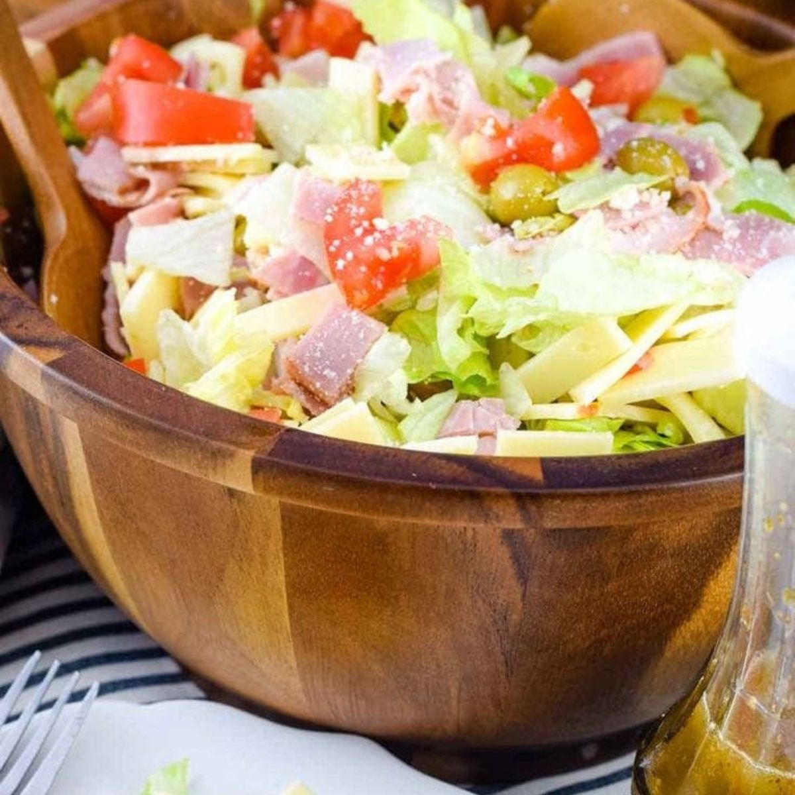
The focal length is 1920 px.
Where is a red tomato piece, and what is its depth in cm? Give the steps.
Position in the image: (177, 115)
Opposite edges: (114, 108), (254, 123)
Size in the image = √((254 - 114)² + (123 - 108)²) = 141 px
True size ≈ 4.6 cm
Depth = focal length · true size / size in the image = 1920 · 4.6 / 141 = 62.6 cm
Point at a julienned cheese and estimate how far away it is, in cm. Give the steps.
Position in the image: (680, 370)
Opposite edges: (601, 397), (734, 352)
Size in the image = √((734 - 601)² + (397 - 352)²) = 140 px
True size ≈ 3.9 cm
Depth = focal length · true size / size in the image = 1920 · 3.9 / 140 = 53.5 cm
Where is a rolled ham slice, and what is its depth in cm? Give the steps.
Position in the image: (684, 146)
Opposite edges: (607, 132), (726, 169)
Size in the image = √((726 - 607)² + (169 - 132)²) = 125 px
True size ≈ 4.0 cm
Depth = focal length · true size / size in the image = 1920 · 4.0 / 125 = 61.4 cm
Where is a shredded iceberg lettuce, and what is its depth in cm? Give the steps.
Position in the image: (714, 95)
Opposite edges: (675, 64), (758, 131)
Size in the image = √((758 - 675)² + (131 - 64)²) = 107 px
True size ≈ 3.9 cm
Depth = focal length · true size / size in the image = 1920 · 3.9 / 107 = 70.0 cm
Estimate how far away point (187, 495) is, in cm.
50.8
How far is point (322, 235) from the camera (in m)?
0.57
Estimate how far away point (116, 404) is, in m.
0.50
